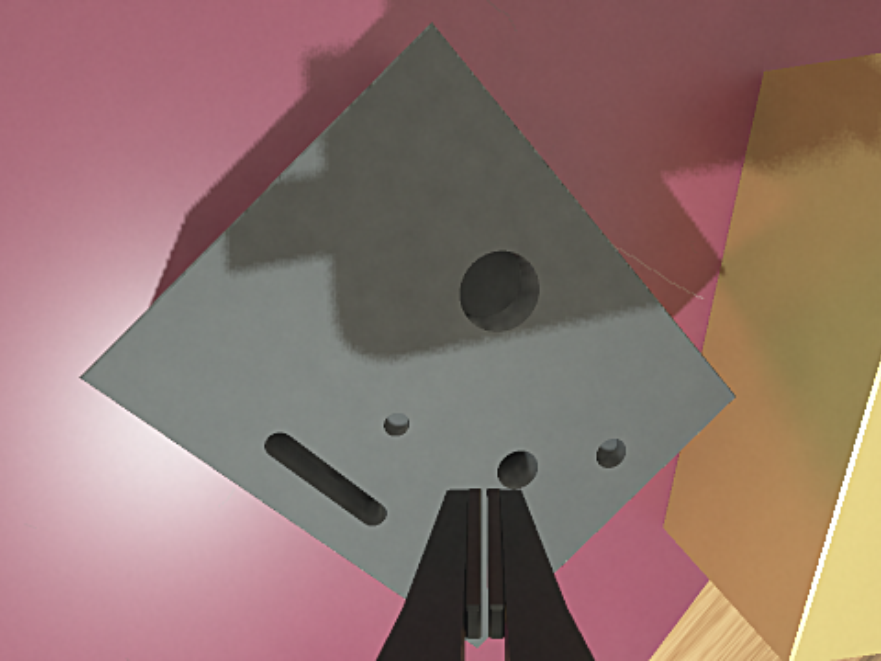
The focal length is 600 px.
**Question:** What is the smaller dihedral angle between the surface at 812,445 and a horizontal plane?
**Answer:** about 90 degrees

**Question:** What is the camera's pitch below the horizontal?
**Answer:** about 70 degrees

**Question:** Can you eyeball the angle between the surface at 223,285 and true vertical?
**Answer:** about 90 degrees

